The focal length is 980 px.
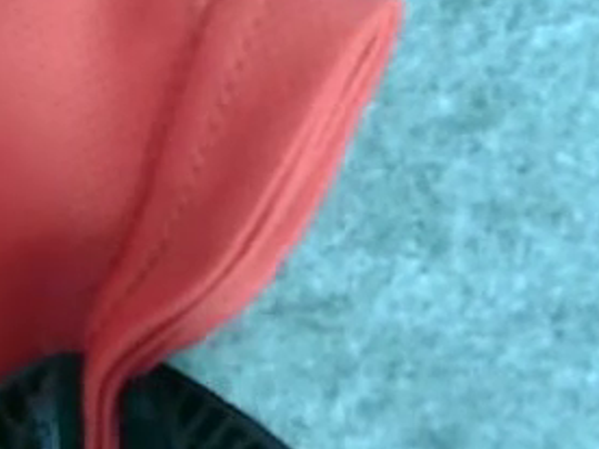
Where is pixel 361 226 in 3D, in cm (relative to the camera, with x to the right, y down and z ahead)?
(0.8, 0.0, 13.4)

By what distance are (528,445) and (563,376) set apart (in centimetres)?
1.0

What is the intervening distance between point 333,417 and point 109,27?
2.33 inches

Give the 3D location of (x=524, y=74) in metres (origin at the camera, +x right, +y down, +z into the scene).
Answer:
(0.030, -0.020, 0.135)

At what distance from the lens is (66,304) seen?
124 mm

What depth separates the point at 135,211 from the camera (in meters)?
0.123

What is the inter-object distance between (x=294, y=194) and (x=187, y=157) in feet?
0.045

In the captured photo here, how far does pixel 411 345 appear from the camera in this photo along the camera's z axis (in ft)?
0.440

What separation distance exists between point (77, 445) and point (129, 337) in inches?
0.56

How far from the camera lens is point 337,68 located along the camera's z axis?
116 mm

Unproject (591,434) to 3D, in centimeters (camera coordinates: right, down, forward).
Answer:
(3.7, 2.7, 13.3)

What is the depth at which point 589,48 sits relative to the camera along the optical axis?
0.442 feet

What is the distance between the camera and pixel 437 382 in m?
0.134

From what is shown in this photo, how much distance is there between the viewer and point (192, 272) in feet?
0.388

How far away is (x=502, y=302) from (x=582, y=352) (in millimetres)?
12

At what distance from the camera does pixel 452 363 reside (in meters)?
0.134

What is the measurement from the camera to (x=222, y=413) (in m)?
0.114

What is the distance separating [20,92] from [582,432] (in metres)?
0.084
